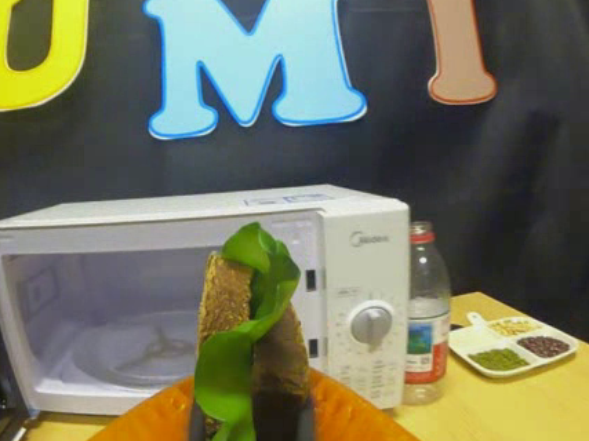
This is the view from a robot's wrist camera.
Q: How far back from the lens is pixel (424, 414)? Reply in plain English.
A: From the lens, pixel (424, 414) is about 0.407 meters away.
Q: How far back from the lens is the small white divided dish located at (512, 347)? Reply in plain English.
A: From the lens, the small white divided dish located at (512, 347) is about 0.496 meters away.
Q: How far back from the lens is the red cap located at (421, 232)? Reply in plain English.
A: From the lens, the red cap located at (421, 232) is about 0.416 meters away.
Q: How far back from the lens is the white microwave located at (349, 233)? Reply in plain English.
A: From the lens, the white microwave located at (349, 233) is about 0.356 meters away.
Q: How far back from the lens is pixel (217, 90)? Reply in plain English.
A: From the lens, pixel (217, 90) is about 0.667 meters away.
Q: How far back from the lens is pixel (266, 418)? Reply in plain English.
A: From the lens, pixel (266, 418) is about 0.109 meters away.
